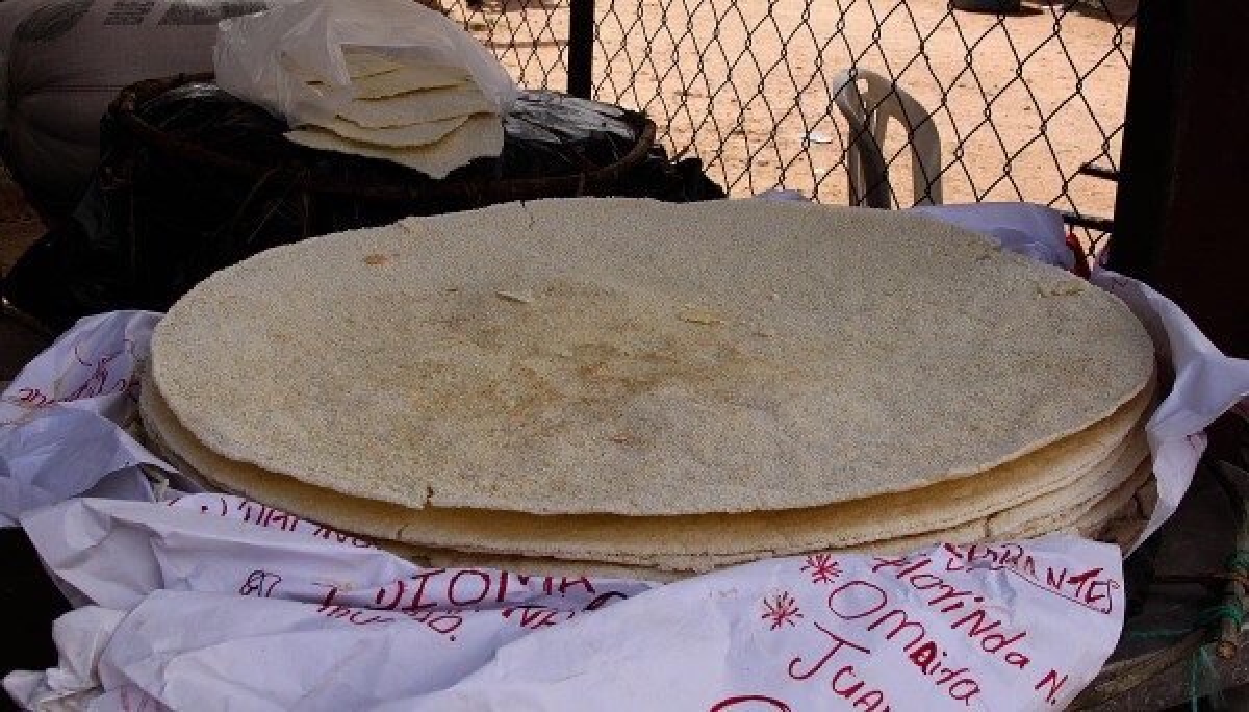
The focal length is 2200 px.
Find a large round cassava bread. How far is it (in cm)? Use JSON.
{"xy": [665, 536], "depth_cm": 160.2}
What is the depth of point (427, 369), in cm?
185.1
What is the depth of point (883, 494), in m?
1.624
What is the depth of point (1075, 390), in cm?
176.9
